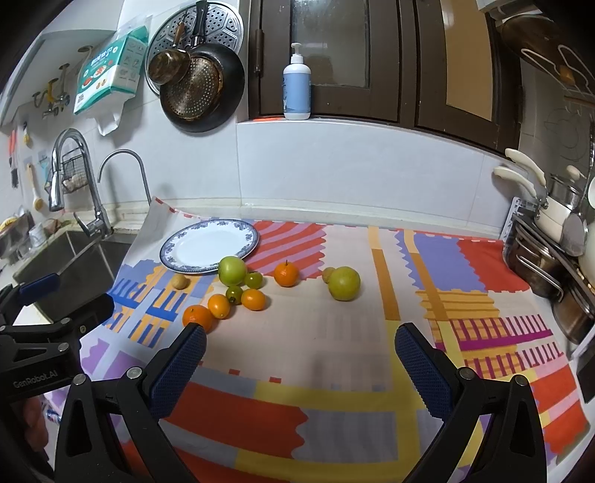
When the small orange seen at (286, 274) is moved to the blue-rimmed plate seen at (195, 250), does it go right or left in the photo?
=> Left.
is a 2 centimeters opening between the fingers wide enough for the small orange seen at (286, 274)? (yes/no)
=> No.
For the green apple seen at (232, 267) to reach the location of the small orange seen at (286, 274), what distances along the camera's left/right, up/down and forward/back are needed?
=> Right by 8.3 centimeters, down by 1.1 centimeters and forward by 0.9 centimeters.
